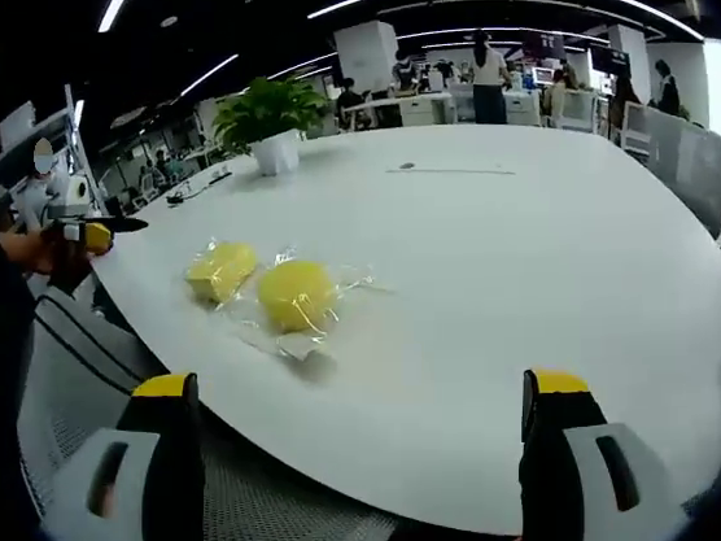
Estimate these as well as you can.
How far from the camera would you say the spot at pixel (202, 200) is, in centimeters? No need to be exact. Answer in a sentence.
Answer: In this image, the depth of the spot at pixel (202, 200) is roughly 84 cm.
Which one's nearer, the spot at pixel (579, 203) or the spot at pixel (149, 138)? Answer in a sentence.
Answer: Of the spot at pixel (149, 138) and the spot at pixel (579, 203), the one nearer the lens is the spot at pixel (579, 203).
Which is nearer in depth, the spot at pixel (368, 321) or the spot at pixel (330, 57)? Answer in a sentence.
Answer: Depth-wise, of the spot at pixel (368, 321) and the spot at pixel (330, 57), the nearer is the spot at pixel (368, 321).
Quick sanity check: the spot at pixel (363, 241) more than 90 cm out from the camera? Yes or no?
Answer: no
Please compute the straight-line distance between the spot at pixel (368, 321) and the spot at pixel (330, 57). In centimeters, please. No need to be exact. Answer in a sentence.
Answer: The direct distance between the spot at pixel (368, 321) and the spot at pixel (330, 57) works out to 632 cm.
